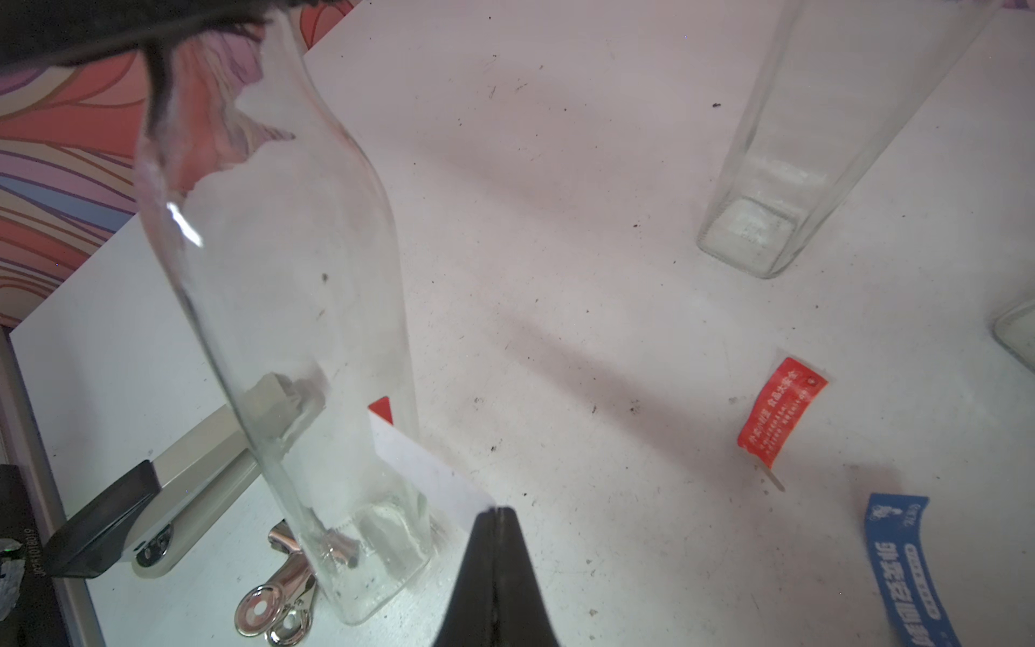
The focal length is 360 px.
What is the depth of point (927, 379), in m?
0.191
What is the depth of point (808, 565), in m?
0.172
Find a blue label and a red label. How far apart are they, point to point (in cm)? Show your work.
Blue label: pixel (902, 566), depth ~ 16.4 cm
Red label: pixel (782, 414), depth ~ 19.7 cm
Difference across the image ~ 6.2 cm
Depth difference = 19.7 - 16.4 = 3.3 cm
Distance = sqrt(difference across the image**2 + depth difference**2) = sqrt(6.2**2 + 3.3**2) = 7.0 cm
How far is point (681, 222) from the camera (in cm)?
26.2
